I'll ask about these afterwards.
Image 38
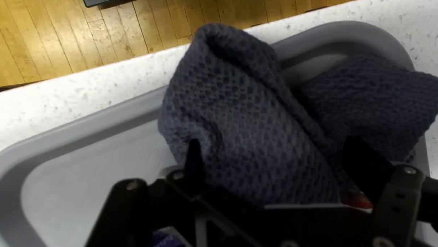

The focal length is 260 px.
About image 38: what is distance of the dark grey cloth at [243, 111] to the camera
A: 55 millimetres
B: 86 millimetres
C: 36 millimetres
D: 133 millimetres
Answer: D
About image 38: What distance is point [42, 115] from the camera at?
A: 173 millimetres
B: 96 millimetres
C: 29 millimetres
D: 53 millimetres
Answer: A
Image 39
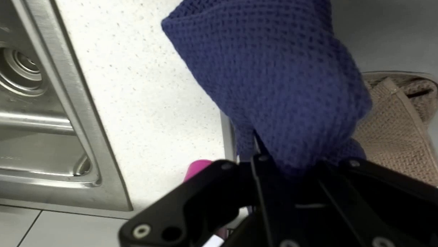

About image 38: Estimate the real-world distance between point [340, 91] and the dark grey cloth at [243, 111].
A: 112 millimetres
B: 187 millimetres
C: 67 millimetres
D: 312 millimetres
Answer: C
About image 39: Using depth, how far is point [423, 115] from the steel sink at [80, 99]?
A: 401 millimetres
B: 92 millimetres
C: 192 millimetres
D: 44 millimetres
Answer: A
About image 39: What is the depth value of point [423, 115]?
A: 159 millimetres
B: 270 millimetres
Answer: B
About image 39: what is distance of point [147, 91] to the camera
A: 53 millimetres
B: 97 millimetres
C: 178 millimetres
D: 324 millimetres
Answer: D
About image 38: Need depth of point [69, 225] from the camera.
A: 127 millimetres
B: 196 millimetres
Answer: B
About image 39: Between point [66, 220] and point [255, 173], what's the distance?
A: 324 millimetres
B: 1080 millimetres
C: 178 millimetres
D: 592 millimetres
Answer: D
